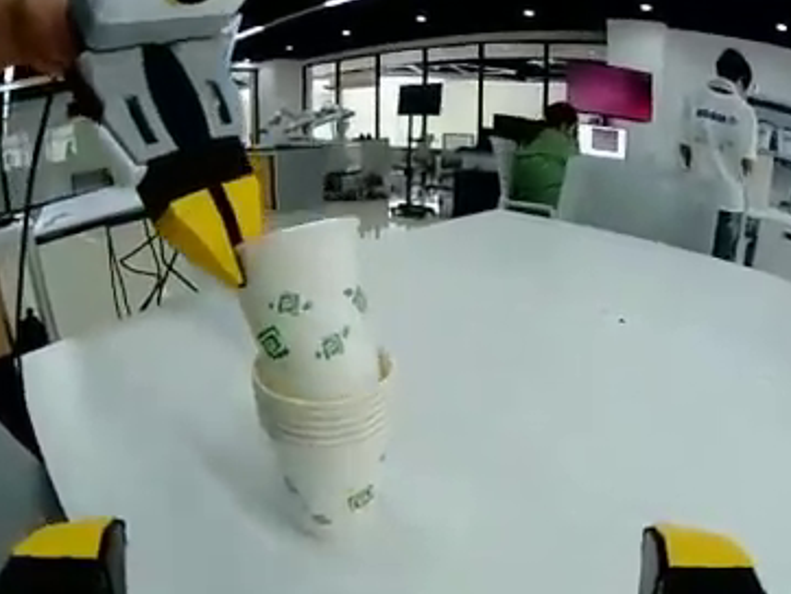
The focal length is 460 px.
**Question:** What depth would a depth sensor at the camera report for the top cup?
**Answer:** ~20.3 cm

**Question:** Hey, how wide's the top cup?
**Answer:** ~5.5 cm

**Question:** Measure longest side of the top cup.
**Answer:** ~8.0 cm

